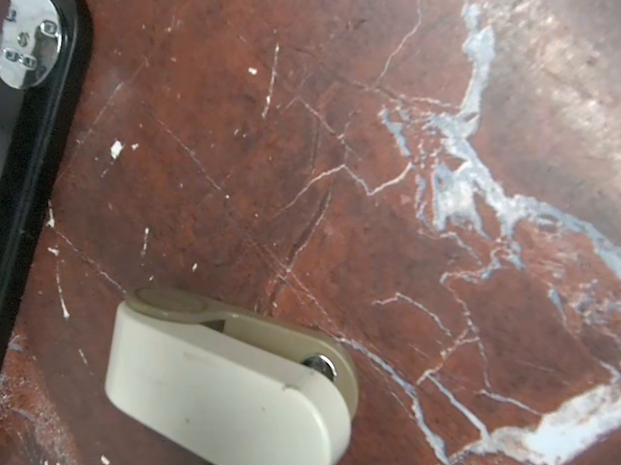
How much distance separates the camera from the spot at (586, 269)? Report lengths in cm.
Around 12.0 centimeters.

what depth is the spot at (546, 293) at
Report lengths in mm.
The camera is 121 millimeters from the spot at (546, 293).

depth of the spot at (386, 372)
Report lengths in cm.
Its depth is about 12.6 centimeters.

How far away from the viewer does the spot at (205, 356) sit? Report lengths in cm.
Depth: 9.6 centimeters.

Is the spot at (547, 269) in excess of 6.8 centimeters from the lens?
Yes.

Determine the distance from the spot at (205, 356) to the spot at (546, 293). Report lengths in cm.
8.2 centimeters

